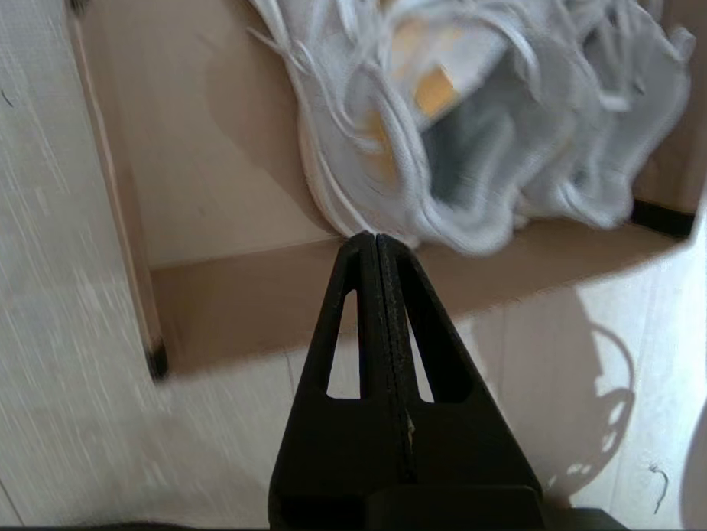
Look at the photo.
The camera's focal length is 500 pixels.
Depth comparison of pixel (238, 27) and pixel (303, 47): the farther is pixel (238, 27).
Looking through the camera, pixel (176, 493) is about 15.5 inches away.
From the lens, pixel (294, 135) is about 13.0 inches away.
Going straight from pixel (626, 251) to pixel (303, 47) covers 9.5 inches.
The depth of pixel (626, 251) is 12.9 inches.
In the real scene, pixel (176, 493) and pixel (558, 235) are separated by 14.0 inches, point to point.
